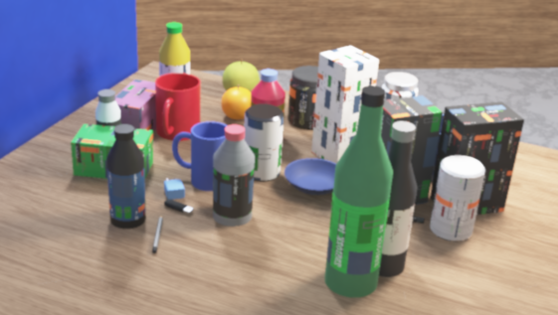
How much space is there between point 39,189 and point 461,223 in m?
0.69

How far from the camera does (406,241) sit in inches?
45.65

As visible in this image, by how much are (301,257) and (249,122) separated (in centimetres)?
26.5

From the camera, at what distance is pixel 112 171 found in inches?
47.30

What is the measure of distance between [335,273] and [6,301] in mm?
452

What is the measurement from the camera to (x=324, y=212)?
4.333 ft

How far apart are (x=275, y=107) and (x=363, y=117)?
1.211ft

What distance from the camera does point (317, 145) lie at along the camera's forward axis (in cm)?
147.4

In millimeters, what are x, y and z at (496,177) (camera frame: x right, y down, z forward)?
(351, 32, 1310)

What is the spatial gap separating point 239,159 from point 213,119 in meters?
0.39

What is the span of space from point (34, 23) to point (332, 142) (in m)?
0.60

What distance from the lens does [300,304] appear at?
3.646 feet

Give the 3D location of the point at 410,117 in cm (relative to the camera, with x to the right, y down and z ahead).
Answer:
(20.5, -6.2, 126.2)

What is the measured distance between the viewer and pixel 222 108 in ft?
5.21

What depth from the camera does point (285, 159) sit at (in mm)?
1469

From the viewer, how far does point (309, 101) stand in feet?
5.06

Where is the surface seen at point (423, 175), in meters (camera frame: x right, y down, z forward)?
(0.237, 0.029, 1.329)

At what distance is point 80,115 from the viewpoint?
158.0 centimetres
